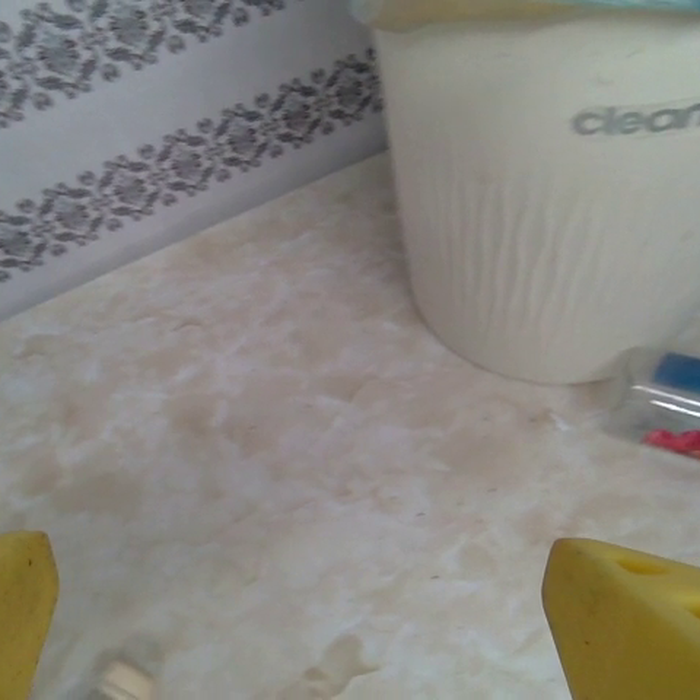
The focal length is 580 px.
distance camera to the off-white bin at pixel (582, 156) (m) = 0.25
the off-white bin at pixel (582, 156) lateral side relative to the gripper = right
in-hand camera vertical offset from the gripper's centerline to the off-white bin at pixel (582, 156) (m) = up 0.04
